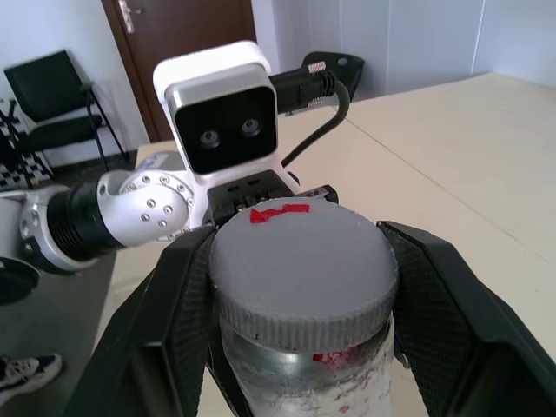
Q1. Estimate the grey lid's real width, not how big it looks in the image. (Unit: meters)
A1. 0.043 metres

